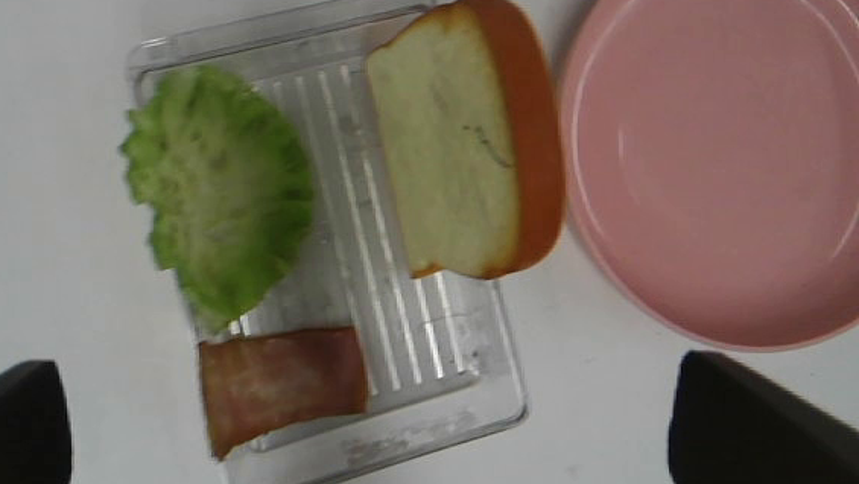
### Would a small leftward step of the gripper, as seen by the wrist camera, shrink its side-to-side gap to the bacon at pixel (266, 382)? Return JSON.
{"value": "yes"}

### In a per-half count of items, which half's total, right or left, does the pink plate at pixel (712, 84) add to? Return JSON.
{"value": "right"}

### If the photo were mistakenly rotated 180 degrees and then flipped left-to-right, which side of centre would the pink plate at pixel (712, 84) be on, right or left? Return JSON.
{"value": "right"}

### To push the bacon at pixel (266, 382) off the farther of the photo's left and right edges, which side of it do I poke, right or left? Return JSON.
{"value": "left"}

